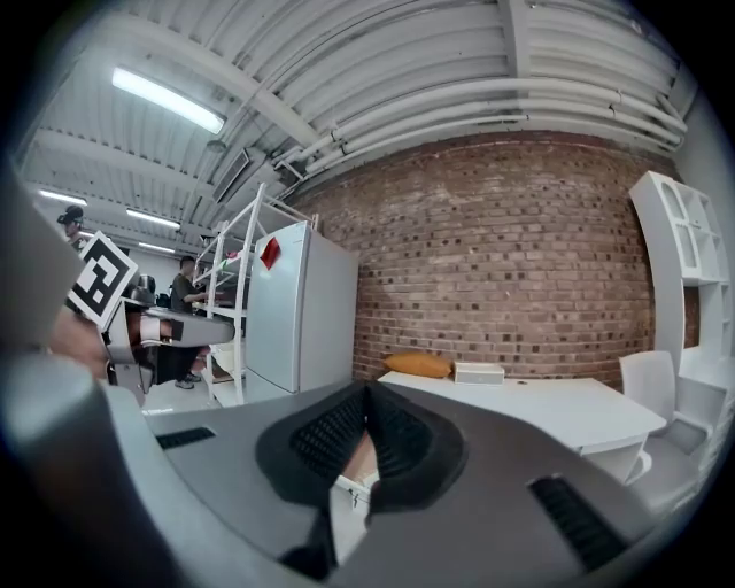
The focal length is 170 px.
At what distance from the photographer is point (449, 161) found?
110.6cm

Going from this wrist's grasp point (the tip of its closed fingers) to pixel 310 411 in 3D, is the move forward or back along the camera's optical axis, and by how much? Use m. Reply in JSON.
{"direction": "back", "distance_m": 0.039}

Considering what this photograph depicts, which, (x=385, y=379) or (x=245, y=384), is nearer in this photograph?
(x=385, y=379)

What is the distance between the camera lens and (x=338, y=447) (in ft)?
0.247

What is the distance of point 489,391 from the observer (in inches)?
26.33

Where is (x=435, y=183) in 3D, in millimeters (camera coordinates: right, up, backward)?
(499, 866, -1143)

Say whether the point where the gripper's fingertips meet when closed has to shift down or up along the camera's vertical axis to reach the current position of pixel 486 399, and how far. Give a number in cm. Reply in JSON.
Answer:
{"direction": "down", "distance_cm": 38.3}

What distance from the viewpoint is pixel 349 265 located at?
118.8 centimetres

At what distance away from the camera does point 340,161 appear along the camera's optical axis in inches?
55.62

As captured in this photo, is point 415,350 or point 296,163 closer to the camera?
point 415,350

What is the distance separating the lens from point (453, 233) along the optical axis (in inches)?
41.41

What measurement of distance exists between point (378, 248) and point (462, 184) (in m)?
0.793

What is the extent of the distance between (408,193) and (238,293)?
56.85 inches

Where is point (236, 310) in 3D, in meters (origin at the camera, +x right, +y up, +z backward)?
(-0.888, -0.092, -0.985)

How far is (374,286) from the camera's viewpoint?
1.283 metres

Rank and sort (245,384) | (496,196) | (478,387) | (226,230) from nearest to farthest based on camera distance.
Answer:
1. (478,387)
2. (496,196)
3. (245,384)
4. (226,230)

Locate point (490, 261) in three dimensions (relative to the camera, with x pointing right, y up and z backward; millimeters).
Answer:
(733, 216, -924)

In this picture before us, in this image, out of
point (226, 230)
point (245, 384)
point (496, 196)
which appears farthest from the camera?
point (226, 230)

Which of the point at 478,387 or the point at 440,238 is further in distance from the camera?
the point at 440,238

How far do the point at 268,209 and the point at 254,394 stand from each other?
1354 mm

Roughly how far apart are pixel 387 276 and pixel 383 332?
0.404 metres

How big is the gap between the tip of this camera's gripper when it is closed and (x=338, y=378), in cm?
110.2

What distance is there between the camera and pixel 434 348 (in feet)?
3.383

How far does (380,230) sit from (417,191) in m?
0.425

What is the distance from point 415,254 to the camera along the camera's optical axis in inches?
45.80

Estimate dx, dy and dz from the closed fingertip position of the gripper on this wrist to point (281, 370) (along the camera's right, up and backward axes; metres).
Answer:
(-0.432, -0.313, -0.668)

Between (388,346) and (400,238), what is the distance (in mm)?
780
